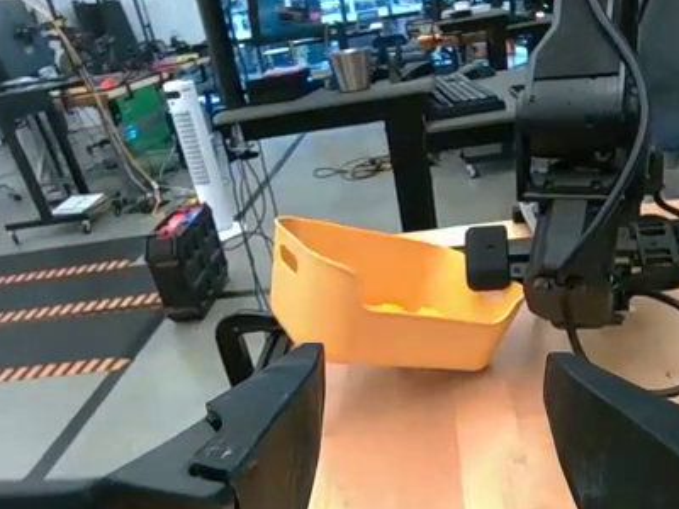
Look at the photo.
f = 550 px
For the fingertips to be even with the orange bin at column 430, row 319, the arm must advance 0.29 m.
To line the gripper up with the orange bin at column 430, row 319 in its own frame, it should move 0.01 m to the right and 0.12 m down.
